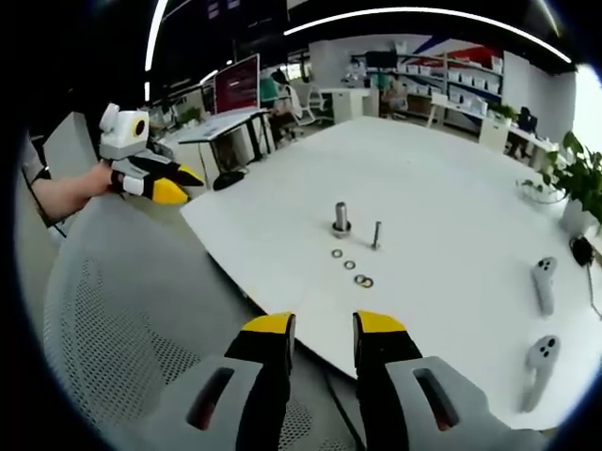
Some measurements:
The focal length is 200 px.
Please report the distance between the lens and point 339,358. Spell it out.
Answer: Twenty-one centimetres.
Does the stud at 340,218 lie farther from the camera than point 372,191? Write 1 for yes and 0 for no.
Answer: 0
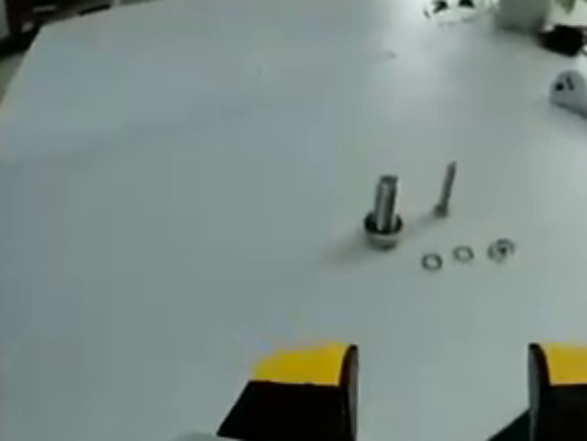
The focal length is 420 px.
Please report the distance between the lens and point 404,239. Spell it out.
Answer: Thirty-nine centimetres.
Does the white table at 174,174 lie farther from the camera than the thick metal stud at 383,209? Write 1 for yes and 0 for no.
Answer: 1
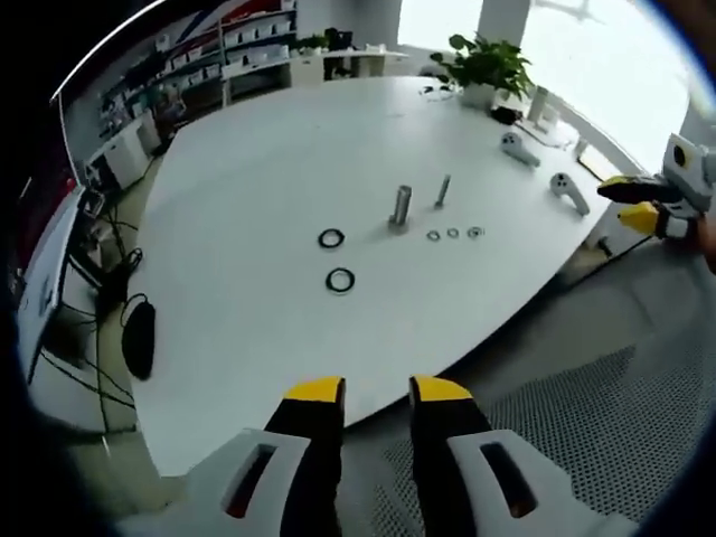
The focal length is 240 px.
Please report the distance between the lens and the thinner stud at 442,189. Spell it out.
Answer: Thirty-four centimetres.
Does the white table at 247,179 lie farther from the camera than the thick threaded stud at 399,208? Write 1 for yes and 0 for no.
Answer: 1
